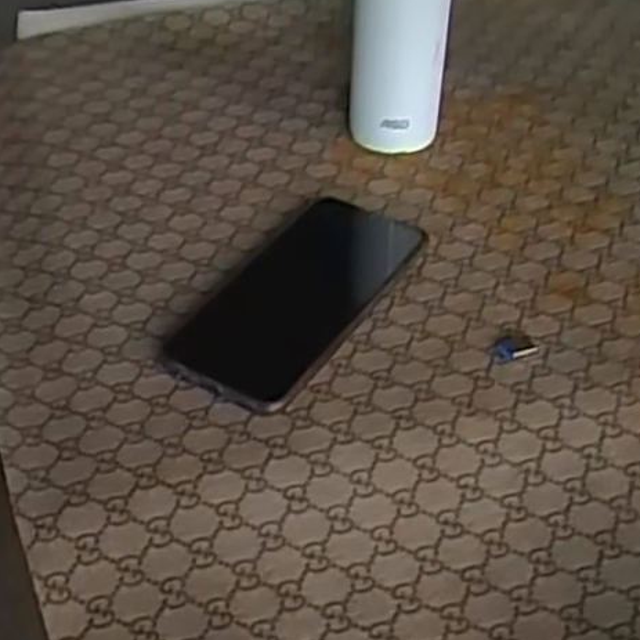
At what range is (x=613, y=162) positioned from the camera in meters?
0.630

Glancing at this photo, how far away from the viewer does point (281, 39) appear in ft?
2.336

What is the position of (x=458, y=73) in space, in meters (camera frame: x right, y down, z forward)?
(0.093, -0.165, 0.684)

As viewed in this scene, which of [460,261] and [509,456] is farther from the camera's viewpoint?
[460,261]

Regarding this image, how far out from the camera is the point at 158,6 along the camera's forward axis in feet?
2.403

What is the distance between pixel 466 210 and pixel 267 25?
231mm

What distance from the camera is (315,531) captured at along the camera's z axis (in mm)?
438

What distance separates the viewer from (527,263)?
557mm

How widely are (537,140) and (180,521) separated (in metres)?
0.351

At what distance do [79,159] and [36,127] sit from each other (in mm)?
45

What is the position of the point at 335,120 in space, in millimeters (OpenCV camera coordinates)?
(10, -126, 644)

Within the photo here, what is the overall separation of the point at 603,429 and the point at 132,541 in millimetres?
221

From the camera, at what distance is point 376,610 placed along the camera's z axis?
420 millimetres

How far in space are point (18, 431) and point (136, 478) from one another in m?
0.063

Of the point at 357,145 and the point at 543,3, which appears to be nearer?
the point at 357,145

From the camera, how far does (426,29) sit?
1.858 feet

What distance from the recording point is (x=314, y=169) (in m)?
0.611

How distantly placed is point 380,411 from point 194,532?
0.105 m

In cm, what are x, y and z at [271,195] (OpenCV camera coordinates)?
(-2.8, -7.3, 59.1)

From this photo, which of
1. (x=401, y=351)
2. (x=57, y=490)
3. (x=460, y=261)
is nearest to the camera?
(x=57, y=490)

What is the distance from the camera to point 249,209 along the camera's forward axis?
0.581 m

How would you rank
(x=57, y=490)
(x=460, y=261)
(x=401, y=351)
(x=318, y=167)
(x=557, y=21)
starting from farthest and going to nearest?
(x=557, y=21) > (x=318, y=167) > (x=460, y=261) > (x=401, y=351) > (x=57, y=490)

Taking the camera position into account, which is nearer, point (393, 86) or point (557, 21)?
point (393, 86)
